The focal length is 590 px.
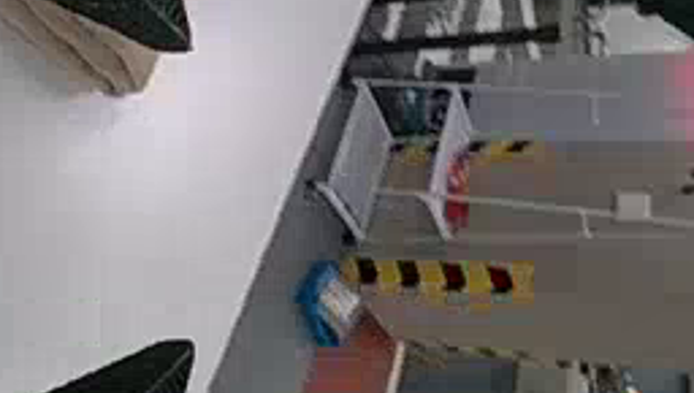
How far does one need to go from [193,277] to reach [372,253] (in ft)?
6.417

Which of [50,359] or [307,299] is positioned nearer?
[50,359]

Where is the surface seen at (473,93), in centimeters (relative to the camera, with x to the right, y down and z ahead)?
(60.8, -49.5, 276.8)

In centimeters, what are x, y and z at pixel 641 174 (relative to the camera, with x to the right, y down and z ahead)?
(116.6, -8.6, 220.2)

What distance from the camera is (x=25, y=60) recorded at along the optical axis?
402mm

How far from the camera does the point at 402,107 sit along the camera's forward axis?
294.7 cm

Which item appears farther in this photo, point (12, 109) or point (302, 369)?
point (302, 369)

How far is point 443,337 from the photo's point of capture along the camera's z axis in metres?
2.805

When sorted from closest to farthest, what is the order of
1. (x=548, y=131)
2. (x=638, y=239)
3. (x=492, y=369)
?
(x=638, y=239) → (x=548, y=131) → (x=492, y=369)

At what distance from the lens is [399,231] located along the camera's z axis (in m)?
2.476

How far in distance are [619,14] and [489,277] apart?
867.2cm

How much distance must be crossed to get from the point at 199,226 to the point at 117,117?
121 millimetres

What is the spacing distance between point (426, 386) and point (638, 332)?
1709mm

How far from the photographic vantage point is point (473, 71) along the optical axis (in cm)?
289.6

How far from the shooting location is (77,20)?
0.394m

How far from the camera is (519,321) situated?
2409 millimetres

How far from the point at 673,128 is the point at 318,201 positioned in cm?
148.3

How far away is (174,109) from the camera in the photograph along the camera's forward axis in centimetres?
51.5

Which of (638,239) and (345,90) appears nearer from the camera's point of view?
(638,239)

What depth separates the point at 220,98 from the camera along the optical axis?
1.849 ft

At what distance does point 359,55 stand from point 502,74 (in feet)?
2.468

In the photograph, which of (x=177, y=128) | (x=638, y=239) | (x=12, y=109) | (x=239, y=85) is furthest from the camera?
(x=638, y=239)

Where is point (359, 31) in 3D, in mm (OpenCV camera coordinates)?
(60, -724, 2582)
